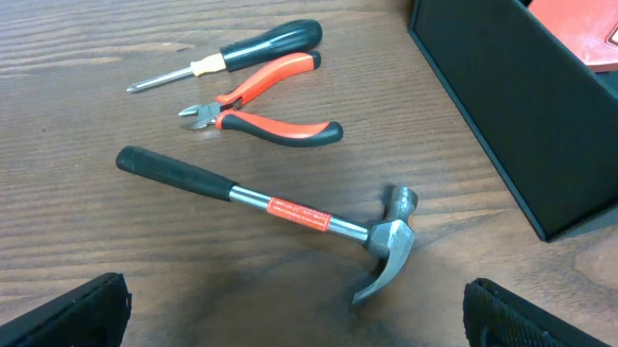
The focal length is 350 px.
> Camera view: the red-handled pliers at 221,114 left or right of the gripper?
left
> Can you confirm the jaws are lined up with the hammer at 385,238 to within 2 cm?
nope
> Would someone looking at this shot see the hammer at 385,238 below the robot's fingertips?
nope
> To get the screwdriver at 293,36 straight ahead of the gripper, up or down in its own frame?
up
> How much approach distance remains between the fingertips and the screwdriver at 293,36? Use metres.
0.198 m
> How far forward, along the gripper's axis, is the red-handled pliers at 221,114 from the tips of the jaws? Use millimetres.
149 mm
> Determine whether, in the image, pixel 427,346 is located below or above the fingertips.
below
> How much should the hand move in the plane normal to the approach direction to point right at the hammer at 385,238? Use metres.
0.045 m right, then 0.033 m down
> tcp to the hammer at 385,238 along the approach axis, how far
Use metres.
0.070 m
